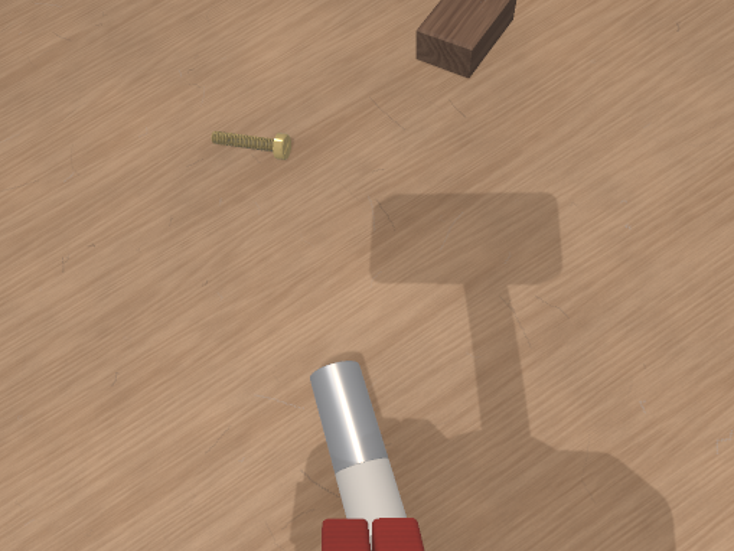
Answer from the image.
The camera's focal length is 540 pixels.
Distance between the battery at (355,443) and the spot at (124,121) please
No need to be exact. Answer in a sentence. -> The battery at (355,443) and the spot at (124,121) sit about 8 in from each other.
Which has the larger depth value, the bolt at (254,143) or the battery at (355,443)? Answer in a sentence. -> Out of the bolt at (254,143) and the battery at (355,443), the one further from the camera is the bolt.
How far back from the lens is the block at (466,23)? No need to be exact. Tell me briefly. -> The camera depth at the block at (466,23) is 10 in.
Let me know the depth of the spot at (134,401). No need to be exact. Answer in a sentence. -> Looking through the camera, the spot at (134,401) is about 8 in away.
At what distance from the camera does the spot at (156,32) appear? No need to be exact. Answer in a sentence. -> Measured from the camera, the spot at (156,32) is 12 in away.
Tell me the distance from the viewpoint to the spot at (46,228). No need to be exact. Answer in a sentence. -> The distance between the lens and the spot at (46,228) is 9 in.
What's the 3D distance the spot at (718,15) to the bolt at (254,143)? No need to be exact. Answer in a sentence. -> The bolt at (254,143) lies at a distance from the spot at (718,15) of about 8 in.
